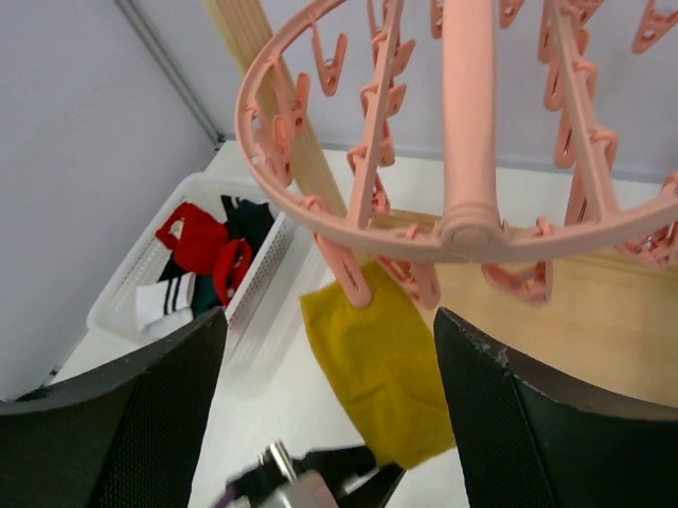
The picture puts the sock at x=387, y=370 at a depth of 0.267 m.
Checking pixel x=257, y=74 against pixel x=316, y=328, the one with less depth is pixel x=316, y=328.
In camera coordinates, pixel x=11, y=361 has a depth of 0.763 m.
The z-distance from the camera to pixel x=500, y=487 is 0.090 m.
